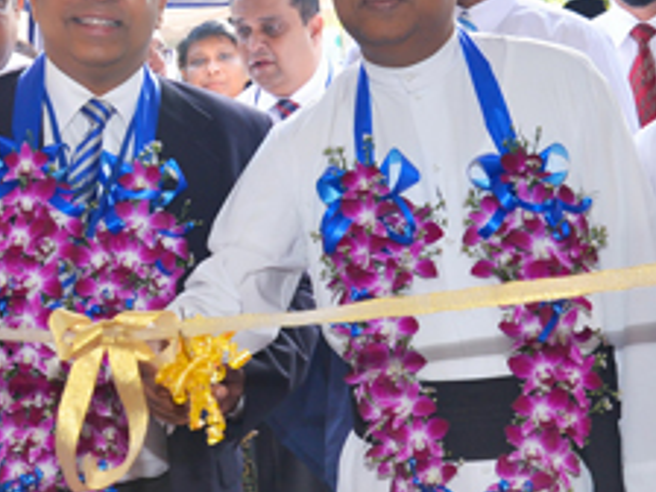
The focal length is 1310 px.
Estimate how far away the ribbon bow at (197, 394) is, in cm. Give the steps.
Opposite edges: (223, 333), (192, 429)
Physical span: about 16.2 cm
Span in pixels = sqrt((223 - 192)^2 + (429 - 333)^2) = 101 px
Distance from the camera = focal length * physical span / span in pixels = 1310 * 16.2 / 101 = 210.1 cm
